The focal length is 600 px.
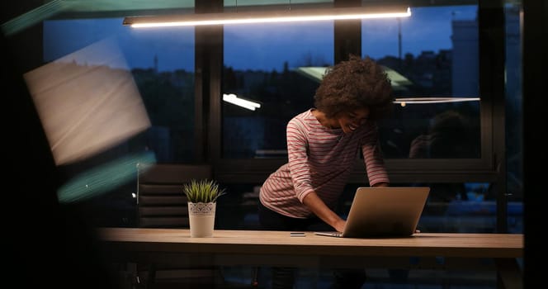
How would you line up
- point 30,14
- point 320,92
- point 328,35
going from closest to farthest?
point 30,14 → point 320,92 → point 328,35

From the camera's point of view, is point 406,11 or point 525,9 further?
point 406,11

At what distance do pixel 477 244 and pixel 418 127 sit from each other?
8.21ft

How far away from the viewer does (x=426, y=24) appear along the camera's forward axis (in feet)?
14.4

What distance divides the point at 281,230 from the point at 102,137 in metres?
2.23

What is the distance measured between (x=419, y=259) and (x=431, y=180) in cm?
238

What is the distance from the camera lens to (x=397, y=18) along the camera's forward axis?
14.5ft

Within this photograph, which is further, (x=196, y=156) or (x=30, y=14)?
(x=196, y=156)

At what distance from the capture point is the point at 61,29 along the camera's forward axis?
139 inches

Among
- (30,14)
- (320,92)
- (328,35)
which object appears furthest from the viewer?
(328,35)

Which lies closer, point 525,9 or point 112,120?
point 525,9

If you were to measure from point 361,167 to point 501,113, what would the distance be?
0.98 meters

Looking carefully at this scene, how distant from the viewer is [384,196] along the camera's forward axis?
2006 mm

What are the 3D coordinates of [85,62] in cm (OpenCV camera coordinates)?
(-141, -61, 446)

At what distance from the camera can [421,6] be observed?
4.34 meters

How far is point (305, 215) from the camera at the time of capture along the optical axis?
283cm

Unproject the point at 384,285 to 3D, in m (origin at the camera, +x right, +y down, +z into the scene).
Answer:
(0.61, 0.78, 3.30)

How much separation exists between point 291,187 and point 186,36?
2123 millimetres

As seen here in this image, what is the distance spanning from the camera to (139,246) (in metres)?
1.67

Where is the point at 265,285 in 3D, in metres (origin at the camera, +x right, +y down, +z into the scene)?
(-0.03, 0.51, 2.18)

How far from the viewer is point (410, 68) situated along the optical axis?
436cm

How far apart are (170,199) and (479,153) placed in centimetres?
227

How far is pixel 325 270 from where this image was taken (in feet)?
6.58
